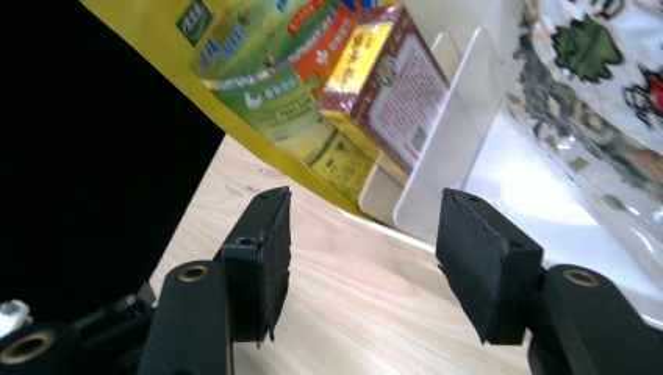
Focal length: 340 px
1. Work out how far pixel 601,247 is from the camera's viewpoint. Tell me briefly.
Roughly 0.172 metres.
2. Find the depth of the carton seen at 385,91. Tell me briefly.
The carton seen at 385,91 sits about 0.157 metres away.
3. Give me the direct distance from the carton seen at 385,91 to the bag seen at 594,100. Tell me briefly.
That's roughly 0.086 metres.
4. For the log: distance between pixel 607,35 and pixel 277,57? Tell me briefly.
They're about 0.129 metres apart.
